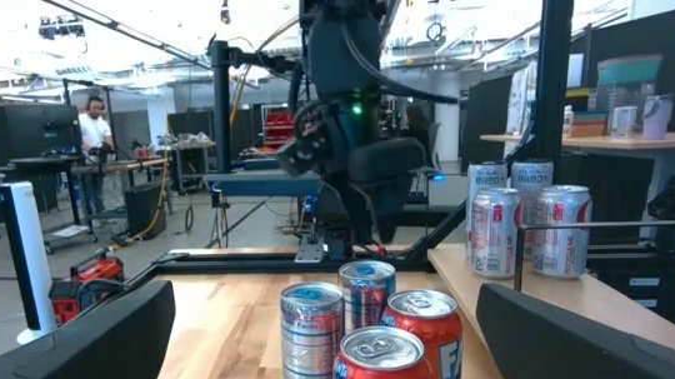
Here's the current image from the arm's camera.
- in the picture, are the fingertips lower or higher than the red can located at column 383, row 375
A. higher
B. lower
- A
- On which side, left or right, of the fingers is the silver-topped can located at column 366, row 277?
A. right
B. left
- A
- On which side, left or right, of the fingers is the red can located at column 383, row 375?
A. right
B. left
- A
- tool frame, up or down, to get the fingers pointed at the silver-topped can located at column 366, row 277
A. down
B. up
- A
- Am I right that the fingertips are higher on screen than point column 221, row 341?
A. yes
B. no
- A
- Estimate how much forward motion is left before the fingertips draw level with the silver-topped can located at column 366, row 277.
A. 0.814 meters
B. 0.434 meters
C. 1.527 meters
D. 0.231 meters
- D
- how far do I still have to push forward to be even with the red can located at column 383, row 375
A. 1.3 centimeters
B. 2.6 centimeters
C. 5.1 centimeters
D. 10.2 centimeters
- D
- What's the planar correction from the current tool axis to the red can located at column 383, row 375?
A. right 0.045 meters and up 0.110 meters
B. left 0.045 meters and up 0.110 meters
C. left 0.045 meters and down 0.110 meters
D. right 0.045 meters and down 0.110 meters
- D
